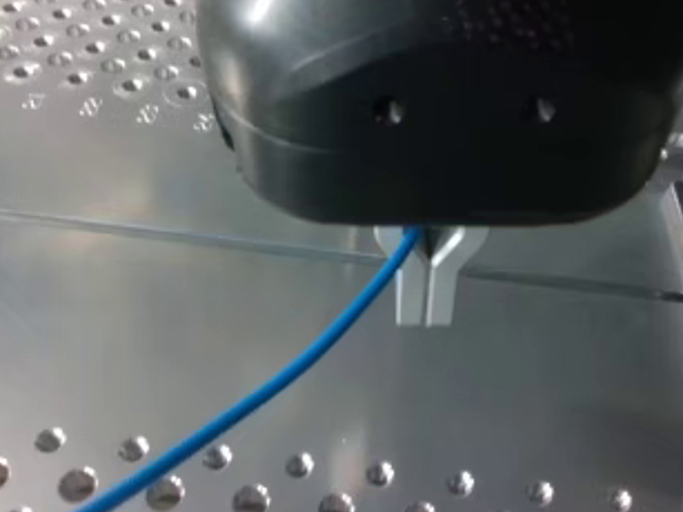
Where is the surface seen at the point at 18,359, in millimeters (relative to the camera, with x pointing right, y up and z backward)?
(-83, -27, -180)

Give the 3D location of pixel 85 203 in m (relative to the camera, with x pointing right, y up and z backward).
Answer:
(-0.080, 0.016, -0.217)

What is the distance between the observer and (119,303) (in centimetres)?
19.3

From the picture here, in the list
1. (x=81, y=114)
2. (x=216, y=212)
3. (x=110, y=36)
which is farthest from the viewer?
(x=110, y=36)

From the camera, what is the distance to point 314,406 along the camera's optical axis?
17.6 cm

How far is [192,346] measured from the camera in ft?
0.610

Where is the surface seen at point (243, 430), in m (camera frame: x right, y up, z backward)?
(-0.025, -0.044, -0.171)

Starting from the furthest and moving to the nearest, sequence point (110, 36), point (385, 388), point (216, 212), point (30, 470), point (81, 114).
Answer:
point (110, 36) > point (81, 114) > point (216, 212) > point (385, 388) > point (30, 470)

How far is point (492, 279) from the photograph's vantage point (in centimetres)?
20.9

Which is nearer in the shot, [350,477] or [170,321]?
[350,477]

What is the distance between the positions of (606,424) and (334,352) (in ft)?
0.249

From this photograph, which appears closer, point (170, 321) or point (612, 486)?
point (612, 486)

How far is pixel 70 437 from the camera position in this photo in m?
0.166

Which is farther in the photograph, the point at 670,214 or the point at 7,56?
the point at 7,56

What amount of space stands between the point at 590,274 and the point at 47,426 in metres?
0.161

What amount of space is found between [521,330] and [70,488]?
0.126m

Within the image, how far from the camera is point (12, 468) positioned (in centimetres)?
16.1

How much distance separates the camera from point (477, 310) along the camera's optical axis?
20.0 centimetres

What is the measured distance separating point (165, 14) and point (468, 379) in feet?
0.663

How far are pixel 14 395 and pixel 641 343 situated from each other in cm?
17.2

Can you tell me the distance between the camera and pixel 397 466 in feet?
0.547

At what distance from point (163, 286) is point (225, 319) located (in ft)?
0.072

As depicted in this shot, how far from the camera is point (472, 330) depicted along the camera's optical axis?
0.642ft
